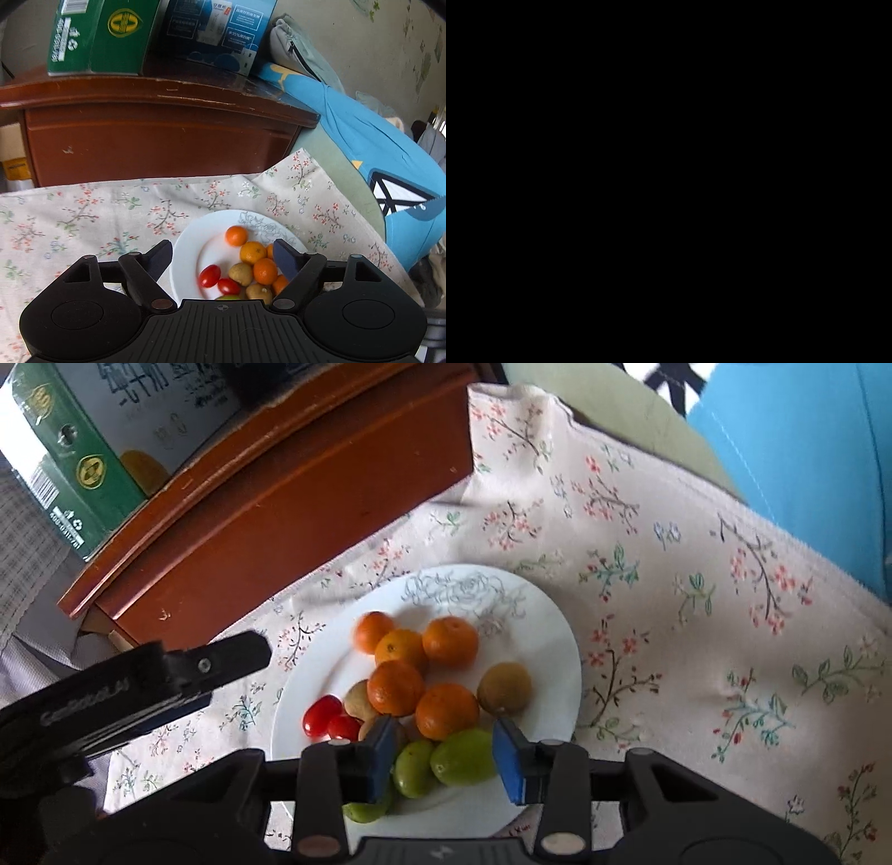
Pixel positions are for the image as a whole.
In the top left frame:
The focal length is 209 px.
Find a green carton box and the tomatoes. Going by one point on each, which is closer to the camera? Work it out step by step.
Green carton box: at (97, 39), depth ~ 13.6 cm
Tomatoes: at (209, 275), depth ~ 21.3 cm
Depths: 13.6 < 21.3
Answer: green carton box
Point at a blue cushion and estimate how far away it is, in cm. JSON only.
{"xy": [376, 151], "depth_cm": 25.3}
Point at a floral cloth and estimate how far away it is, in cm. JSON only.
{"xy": [69, 218], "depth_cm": 22.0}
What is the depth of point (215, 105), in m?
0.246
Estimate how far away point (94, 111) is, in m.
0.195
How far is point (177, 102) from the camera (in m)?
0.223
